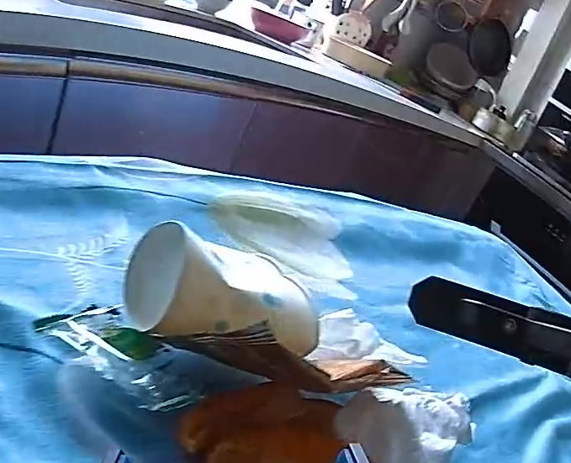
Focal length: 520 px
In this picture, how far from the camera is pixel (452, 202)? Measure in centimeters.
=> roughly 165.7 centimeters
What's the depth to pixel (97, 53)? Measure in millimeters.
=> roughly 594 millimeters
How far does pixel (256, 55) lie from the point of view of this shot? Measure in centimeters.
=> roughly 77.9 centimeters
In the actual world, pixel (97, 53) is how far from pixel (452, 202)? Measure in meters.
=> roughly 1.321 meters
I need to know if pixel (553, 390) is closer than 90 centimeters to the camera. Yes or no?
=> yes
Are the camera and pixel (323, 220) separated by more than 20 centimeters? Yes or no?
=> yes
